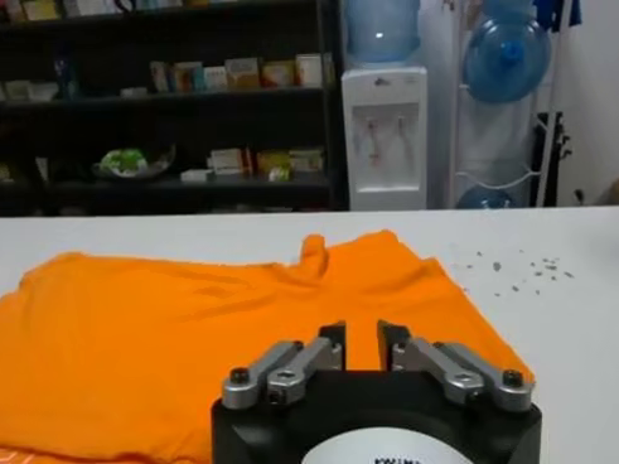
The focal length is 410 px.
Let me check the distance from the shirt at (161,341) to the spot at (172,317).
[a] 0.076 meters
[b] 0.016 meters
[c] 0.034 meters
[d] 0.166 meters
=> [c]
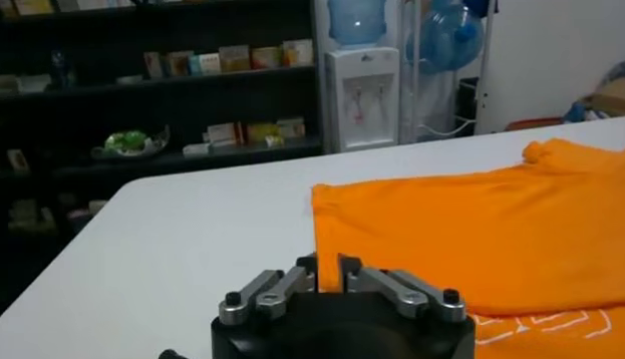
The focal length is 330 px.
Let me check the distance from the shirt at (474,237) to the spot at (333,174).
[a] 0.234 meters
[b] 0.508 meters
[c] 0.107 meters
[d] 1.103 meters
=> [a]
